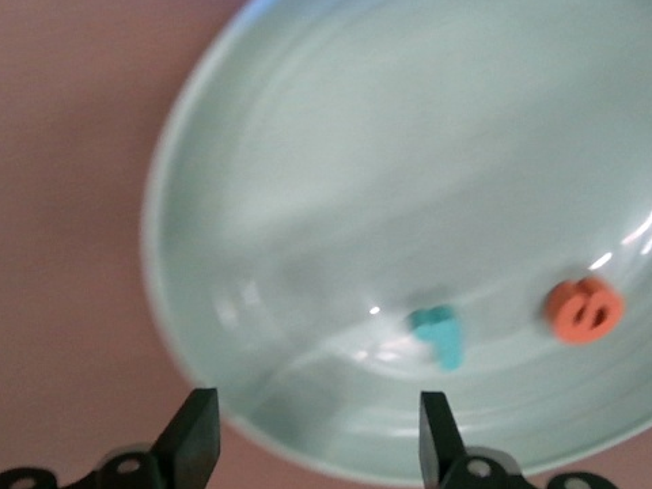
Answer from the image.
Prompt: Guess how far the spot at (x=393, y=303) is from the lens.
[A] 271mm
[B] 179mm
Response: [B]

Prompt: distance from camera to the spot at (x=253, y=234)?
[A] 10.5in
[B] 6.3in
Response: [B]

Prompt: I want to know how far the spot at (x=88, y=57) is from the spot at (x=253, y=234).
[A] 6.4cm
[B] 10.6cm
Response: [A]

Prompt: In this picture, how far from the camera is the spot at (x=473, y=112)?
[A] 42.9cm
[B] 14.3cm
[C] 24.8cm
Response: [B]

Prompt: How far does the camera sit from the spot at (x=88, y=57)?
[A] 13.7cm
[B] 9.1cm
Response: [A]

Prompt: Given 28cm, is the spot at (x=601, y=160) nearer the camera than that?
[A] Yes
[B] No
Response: [A]

